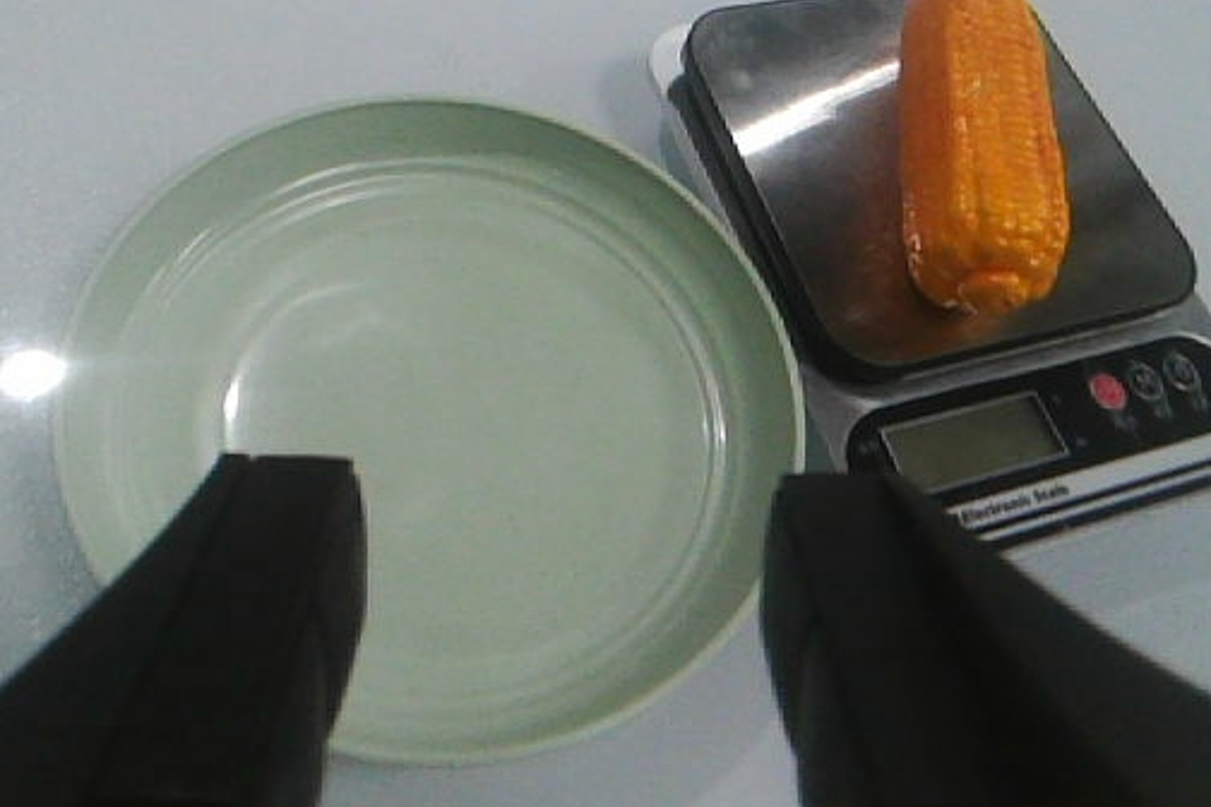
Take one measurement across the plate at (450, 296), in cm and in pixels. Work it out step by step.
True span ~ 19.2 cm
Edges: (150, 207), (728, 630)
Apparent span = sqrt((728 - 150)**2 + (630 - 207)**2) = 716 px
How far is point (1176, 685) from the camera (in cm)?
7.8
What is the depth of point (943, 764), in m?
0.08
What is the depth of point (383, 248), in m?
0.36
